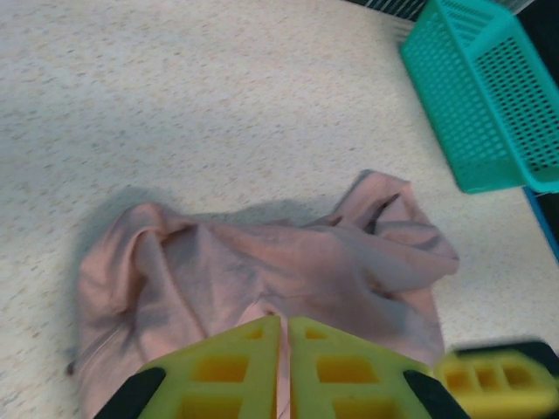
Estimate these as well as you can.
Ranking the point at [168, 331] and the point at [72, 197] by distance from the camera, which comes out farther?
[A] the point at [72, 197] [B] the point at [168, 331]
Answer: A
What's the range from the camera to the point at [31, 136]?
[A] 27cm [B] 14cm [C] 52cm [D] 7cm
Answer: A
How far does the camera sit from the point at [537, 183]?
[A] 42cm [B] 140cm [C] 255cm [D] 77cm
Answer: A
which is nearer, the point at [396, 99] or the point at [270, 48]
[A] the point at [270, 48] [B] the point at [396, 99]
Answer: A
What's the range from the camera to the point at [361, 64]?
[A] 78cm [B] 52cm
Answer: B
